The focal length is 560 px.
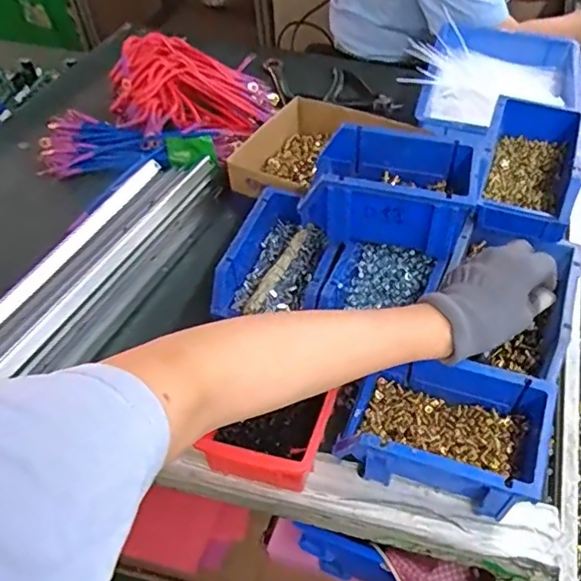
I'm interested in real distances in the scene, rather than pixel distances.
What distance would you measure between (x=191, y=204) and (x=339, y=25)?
0.74 m

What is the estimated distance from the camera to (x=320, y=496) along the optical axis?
44.3 centimetres

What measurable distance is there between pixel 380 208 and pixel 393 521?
277 mm

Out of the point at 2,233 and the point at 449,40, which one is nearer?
the point at 2,233

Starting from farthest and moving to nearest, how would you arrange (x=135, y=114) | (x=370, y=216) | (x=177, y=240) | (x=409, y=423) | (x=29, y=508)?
1. (x=135, y=114)
2. (x=177, y=240)
3. (x=370, y=216)
4. (x=409, y=423)
5. (x=29, y=508)

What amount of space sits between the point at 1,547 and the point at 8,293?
1.345ft

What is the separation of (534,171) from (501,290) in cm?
24.4

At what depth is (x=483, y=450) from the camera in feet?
1.42

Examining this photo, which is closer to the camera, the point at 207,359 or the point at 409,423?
the point at 207,359

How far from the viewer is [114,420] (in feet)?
0.90

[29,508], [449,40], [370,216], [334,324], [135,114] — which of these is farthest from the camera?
[449,40]

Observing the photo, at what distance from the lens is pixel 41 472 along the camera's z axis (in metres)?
0.23

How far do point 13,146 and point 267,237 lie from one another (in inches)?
15.95

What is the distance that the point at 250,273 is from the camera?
0.59m

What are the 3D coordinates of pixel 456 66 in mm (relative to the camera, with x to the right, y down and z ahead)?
(236, -308, 801)

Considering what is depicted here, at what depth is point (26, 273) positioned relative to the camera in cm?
60.1

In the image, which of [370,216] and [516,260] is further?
[370,216]

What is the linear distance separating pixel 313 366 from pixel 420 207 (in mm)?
201

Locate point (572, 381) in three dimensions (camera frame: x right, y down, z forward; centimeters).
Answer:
(28.9, 9.3, 53.2)

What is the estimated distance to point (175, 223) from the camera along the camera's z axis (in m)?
0.66

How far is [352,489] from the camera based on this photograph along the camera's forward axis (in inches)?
17.70

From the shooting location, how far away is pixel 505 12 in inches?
38.74

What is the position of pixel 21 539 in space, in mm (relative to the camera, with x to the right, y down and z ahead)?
(-102, 96, 218)
